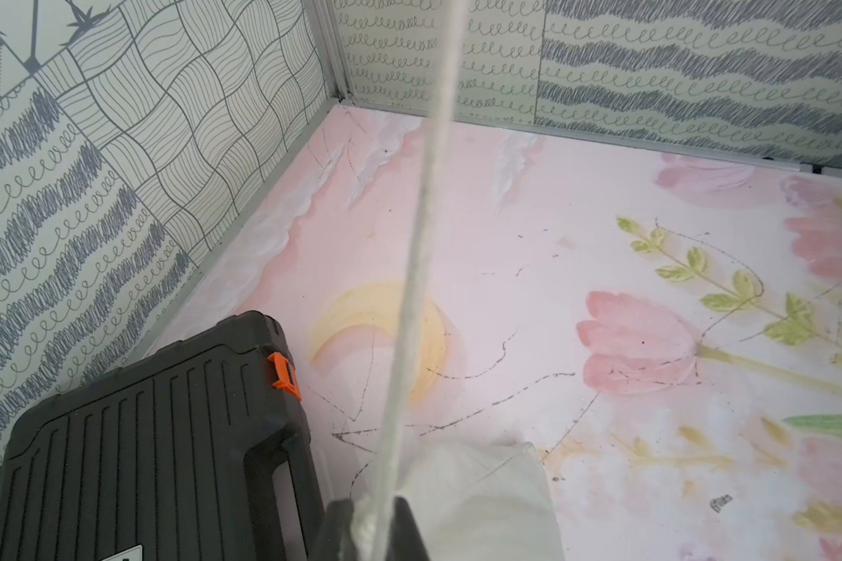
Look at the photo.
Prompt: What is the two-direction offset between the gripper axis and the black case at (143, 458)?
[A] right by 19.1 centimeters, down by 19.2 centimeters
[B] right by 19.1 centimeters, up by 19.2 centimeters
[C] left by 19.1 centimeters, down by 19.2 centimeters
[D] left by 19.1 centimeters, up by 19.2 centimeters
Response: C

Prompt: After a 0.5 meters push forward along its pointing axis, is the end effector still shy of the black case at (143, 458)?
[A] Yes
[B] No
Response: B

